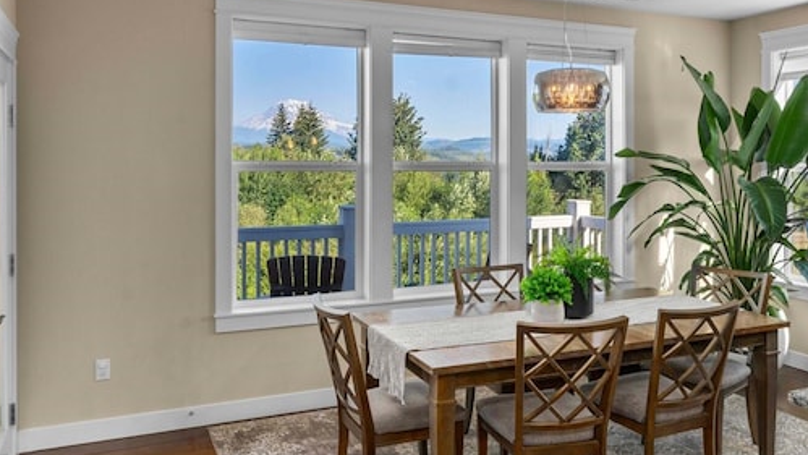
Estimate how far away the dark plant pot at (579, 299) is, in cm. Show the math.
Edge pixels: (578, 284), (578, 319)
Physical size ~ 17.0 cm
Size in the image = 319 - 284 = 35 px
Focal length ~ 700 px
Depth = focal length * physical size / size in the image = 700 * 17.0 / 35 = 340.0 cm
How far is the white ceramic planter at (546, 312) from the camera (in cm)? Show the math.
Edge pixels: (528, 311), (564, 311)
Physical size ~ 16.6 cm
Size in the image = 564 - 528 = 36 px
Depth = focal length * physical size / size in the image = 700 * 16.6 / 36 = 322.8 cm
